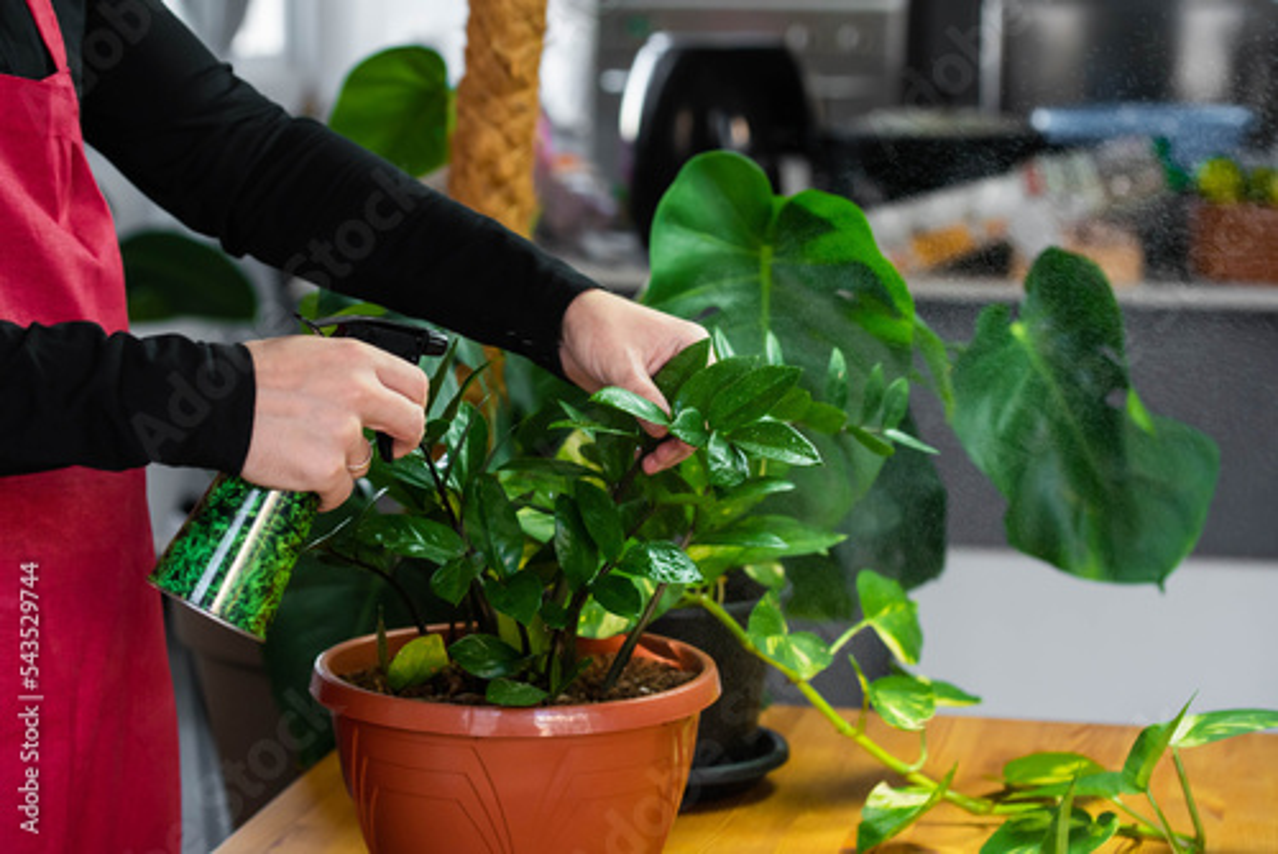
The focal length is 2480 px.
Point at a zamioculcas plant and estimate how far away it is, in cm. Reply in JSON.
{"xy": [576, 520], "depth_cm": 142.9}
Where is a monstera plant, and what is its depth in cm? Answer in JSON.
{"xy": [985, 382], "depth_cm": 183.0}
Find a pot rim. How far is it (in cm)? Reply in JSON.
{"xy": [512, 719], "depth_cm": 139.4}
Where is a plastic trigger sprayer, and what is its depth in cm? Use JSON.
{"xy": [264, 520], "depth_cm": 138.8}
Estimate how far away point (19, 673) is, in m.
1.478
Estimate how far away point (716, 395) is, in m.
1.433
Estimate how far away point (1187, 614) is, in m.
2.005
